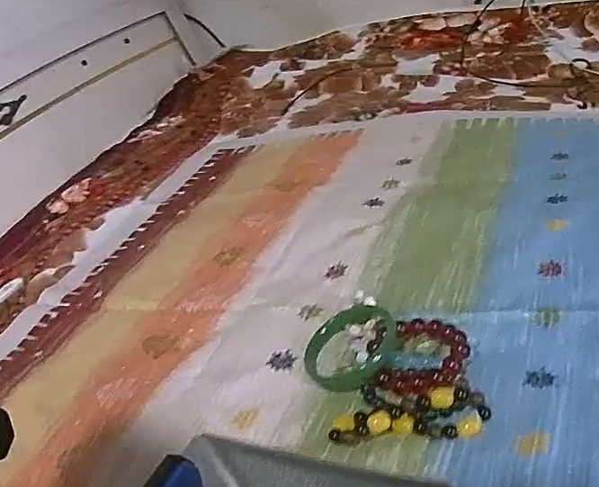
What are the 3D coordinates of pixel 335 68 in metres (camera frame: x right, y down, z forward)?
(0.059, -0.350, 1.072)

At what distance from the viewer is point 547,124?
657mm

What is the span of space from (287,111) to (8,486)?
78.5 cm

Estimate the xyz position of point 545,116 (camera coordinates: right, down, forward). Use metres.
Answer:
(0.325, -0.181, 0.687)

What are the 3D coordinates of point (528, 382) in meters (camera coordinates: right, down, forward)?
(0.143, 0.087, 0.320)

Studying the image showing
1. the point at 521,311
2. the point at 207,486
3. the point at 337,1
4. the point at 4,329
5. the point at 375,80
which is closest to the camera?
the point at 207,486

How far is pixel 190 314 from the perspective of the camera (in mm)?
510

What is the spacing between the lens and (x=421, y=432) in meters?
0.31

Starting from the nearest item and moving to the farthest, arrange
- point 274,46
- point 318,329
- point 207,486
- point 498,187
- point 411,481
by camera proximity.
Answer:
point 411,481 < point 207,486 < point 318,329 < point 498,187 < point 274,46

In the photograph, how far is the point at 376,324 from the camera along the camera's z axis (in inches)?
16.13

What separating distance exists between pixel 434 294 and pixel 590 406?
166 mm

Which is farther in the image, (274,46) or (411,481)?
(274,46)

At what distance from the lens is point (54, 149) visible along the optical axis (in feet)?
3.56

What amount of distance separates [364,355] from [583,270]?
0.18m

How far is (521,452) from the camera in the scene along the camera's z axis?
27.4 centimetres

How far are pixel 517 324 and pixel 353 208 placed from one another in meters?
0.26

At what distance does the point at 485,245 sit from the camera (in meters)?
0.46

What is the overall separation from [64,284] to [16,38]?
710mm

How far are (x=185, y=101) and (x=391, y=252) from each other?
865 millimetres

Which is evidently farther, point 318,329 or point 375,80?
point 375,80

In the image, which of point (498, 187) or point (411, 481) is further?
point (498, 187)

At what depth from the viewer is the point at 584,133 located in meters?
0.61

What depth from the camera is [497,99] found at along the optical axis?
0.78m
